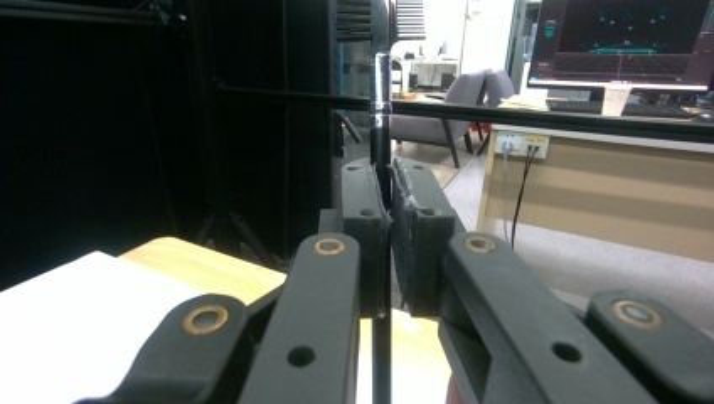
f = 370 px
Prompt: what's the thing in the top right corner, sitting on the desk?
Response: It's a computer monitor with its screen on.

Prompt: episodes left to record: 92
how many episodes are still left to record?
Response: There are 92 episodes left to record.

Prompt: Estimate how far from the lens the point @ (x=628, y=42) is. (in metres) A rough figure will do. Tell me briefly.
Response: Depth: 1.4 m.

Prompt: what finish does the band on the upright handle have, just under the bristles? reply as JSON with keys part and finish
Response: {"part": "band below the bristles", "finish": "shiny, silvery"}

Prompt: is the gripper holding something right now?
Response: Yes, it has a thin black-handled brush between its jaws.

